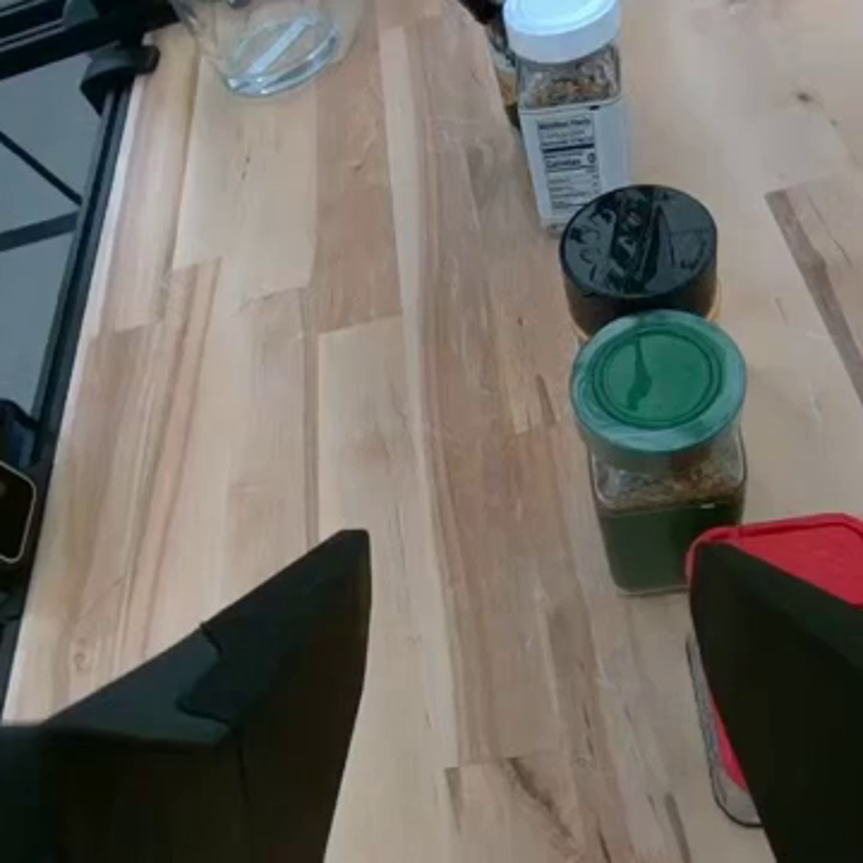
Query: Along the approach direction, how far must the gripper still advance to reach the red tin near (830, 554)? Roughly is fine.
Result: 7 centimetres
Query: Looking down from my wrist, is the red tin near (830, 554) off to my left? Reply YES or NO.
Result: NO
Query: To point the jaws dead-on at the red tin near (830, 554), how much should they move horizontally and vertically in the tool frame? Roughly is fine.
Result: right 8 centimetres; down 4 centimetres
